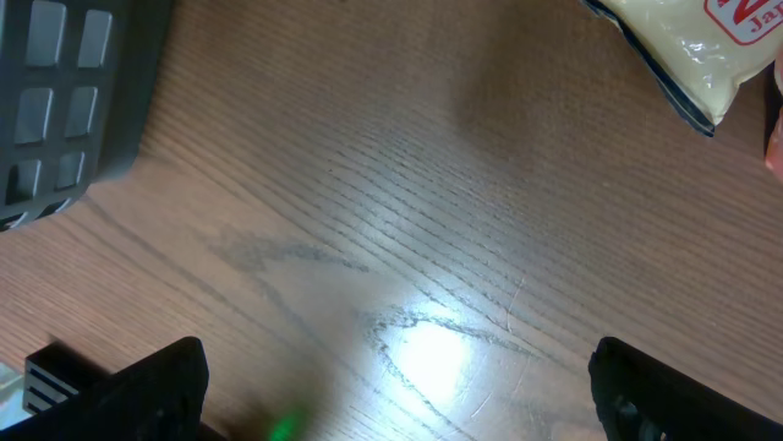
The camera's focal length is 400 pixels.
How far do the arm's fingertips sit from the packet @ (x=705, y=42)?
14.5 cm, roughly.
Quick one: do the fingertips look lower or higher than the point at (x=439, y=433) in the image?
In the image, the fingertips appear higher than the point at (x=439, y=433).
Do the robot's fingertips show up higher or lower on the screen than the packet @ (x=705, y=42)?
In the picture, the robot's fingertips appear lower than the packet @ (x=705, y=42).
